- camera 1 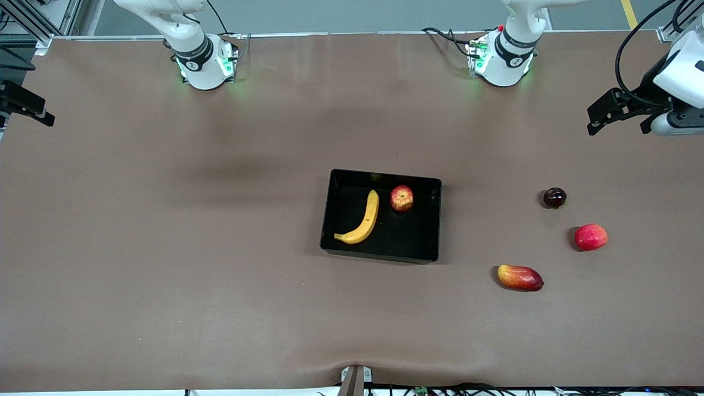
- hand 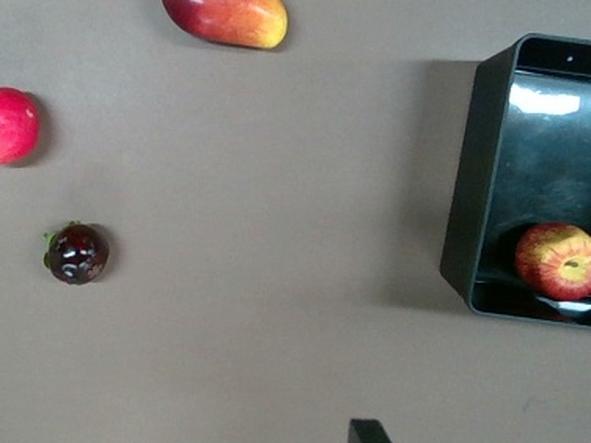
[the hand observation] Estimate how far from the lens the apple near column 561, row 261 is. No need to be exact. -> 56 cm.
